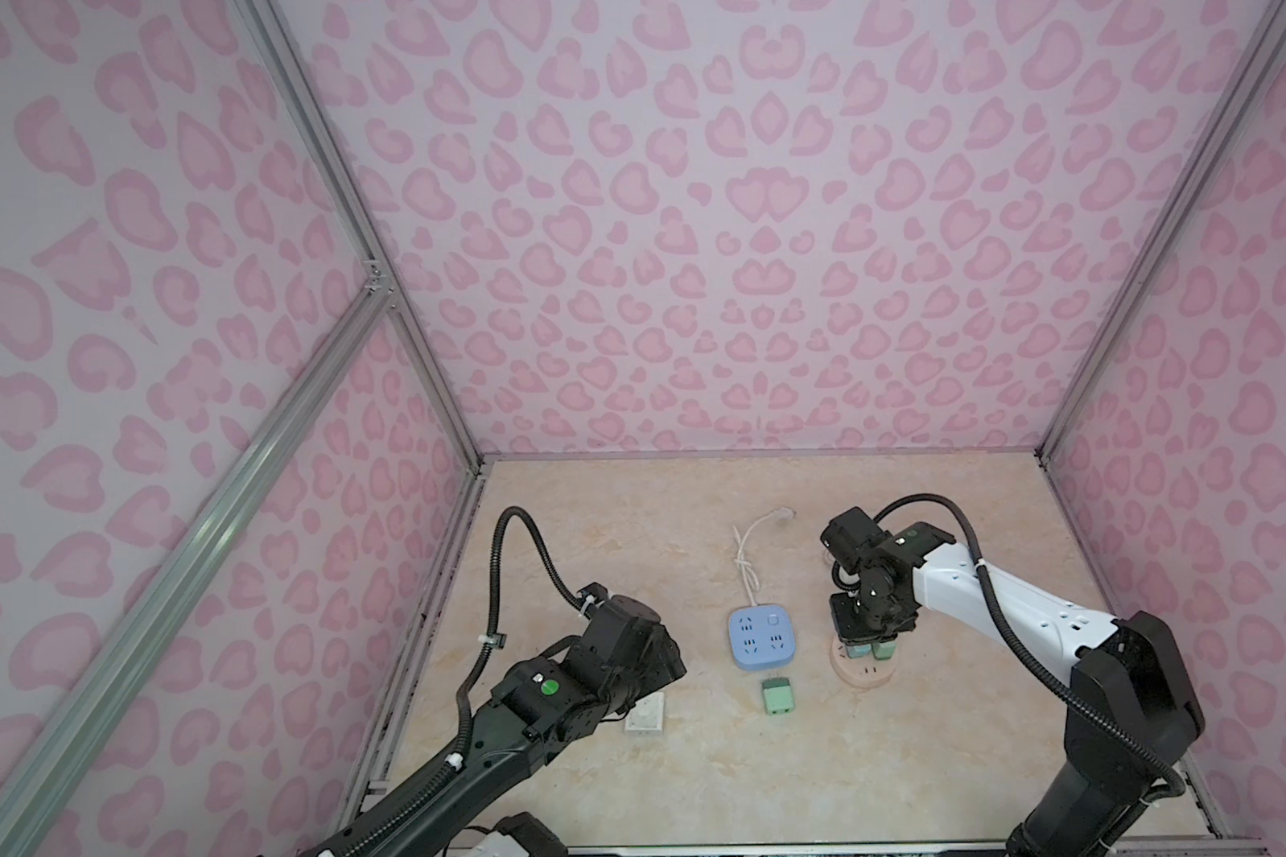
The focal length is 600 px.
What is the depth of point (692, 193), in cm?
88.7
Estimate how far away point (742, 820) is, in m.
0.806
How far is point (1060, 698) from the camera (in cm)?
44.4
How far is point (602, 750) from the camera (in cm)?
86.5
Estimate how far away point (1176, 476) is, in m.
0.928
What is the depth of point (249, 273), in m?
0.711
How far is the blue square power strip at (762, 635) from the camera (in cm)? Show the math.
Real size ~ 9.6 cm
Edges: (757, 605), (767, 665)
Size in pixels = sqrt((767 - 757)**2 + (665 - 605)**2) = 61 px
Distance = focal length * real size / size in pixels = 600 * 9.6 / 61 = 94.4 cm
